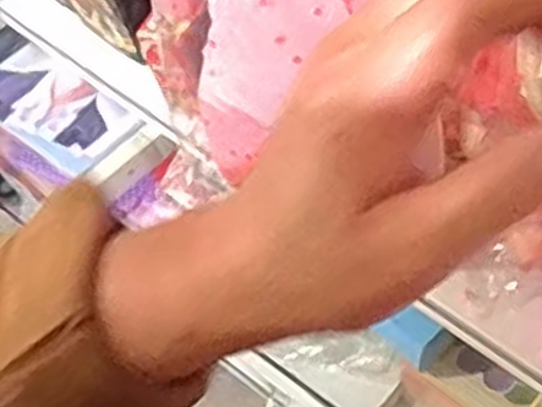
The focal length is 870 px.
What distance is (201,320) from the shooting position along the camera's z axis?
272mm

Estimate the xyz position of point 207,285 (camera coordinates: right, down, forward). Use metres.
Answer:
(-0.016, 0.023, 0.270)

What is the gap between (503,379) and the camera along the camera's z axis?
0.857 m

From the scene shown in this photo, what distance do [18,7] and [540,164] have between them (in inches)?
32.50

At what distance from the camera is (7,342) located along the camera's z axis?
0.295 meters

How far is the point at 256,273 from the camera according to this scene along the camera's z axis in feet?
0.840

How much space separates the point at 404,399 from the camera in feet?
3.163

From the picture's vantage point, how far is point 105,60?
102.0 cm

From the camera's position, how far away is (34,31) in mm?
974

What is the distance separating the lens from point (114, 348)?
0.283m

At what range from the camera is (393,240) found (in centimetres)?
22.8

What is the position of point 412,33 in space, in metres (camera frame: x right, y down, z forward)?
(0.036, -0.043, 0.218)

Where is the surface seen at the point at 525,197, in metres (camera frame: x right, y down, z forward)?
(0.066, -0.001, 0.221)
